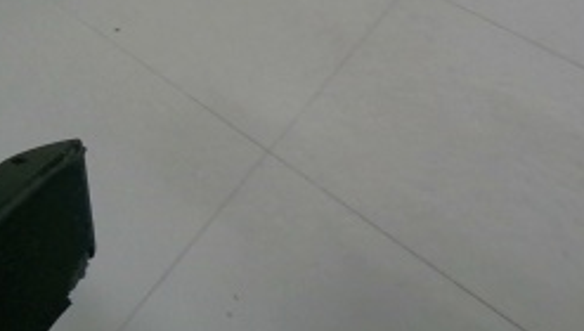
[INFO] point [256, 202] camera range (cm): 18
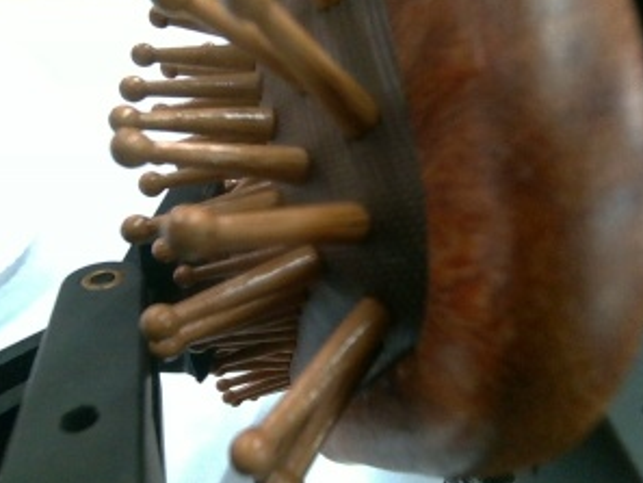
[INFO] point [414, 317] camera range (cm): 6
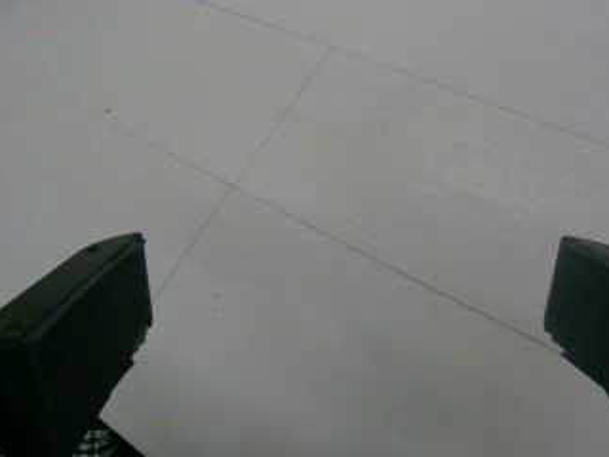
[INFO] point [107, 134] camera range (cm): 21
